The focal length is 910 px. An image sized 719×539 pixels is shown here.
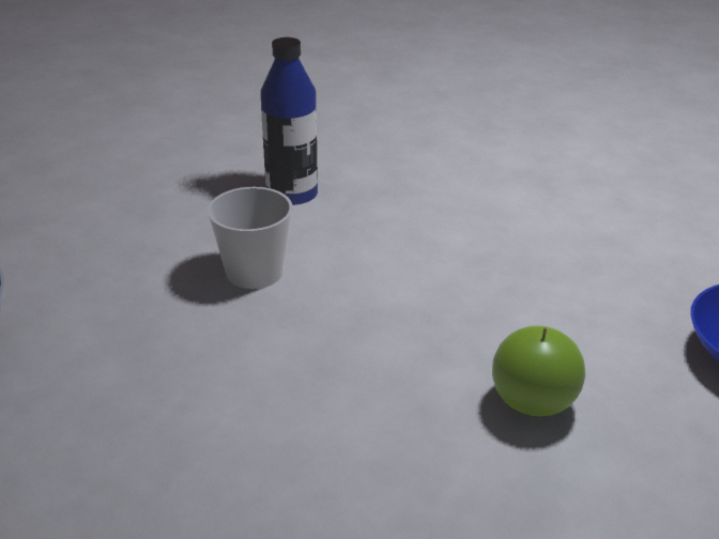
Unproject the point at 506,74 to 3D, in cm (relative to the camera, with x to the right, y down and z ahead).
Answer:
(21.6, -28.6, 133.2)

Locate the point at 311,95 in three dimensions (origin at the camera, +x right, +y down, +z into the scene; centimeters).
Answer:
(-5.1, -18.5, 96.6)

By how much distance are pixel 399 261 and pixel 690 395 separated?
0.313 m

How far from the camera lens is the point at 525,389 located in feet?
2.352

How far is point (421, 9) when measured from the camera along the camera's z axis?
155.5 cm

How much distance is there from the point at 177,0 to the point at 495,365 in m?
1.085

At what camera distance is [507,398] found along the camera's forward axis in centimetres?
73.4

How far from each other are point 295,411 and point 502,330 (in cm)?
21.5

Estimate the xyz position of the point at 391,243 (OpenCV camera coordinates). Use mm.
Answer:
(33, -28, 965)

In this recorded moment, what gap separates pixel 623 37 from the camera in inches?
57.33

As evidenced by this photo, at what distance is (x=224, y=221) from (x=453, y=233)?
248mm

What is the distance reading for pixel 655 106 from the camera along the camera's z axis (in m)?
1.248

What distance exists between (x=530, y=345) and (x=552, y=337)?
22 mm

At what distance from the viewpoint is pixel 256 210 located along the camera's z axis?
0.916 meters

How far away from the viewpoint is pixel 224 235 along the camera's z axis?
85.6 cm

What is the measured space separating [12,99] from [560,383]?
884 mm

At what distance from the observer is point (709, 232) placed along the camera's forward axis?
98.8cm

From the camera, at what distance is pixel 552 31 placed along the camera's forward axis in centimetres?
147.6
